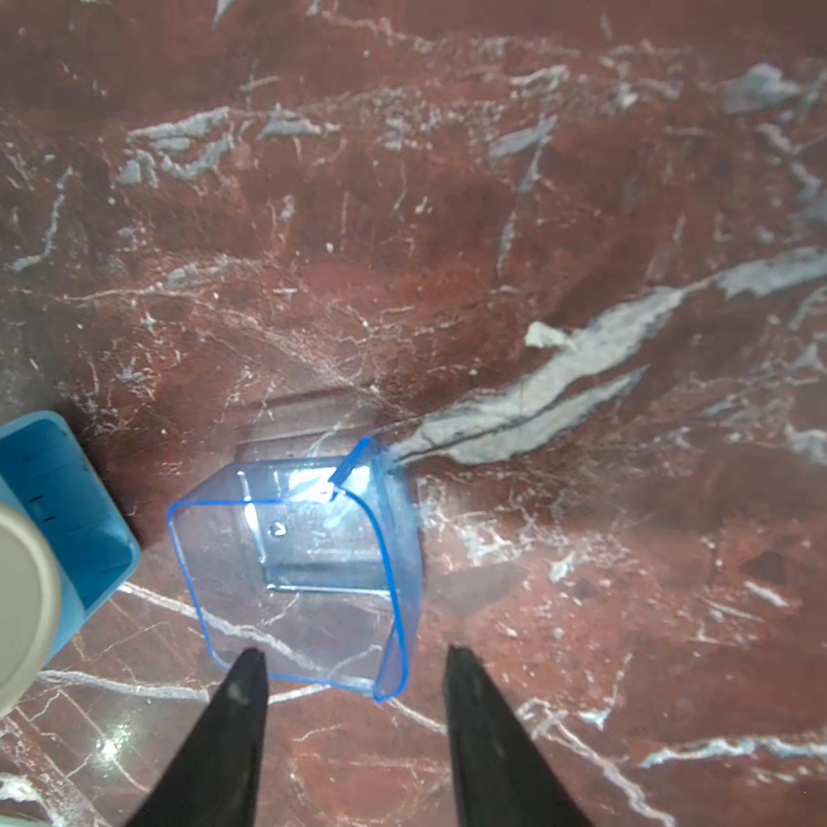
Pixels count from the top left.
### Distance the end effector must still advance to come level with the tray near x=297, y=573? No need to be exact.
Around 5 cm forward.

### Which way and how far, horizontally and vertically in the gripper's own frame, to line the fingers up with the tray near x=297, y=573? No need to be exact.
Shift 2 cm to the left and 2 cm down.

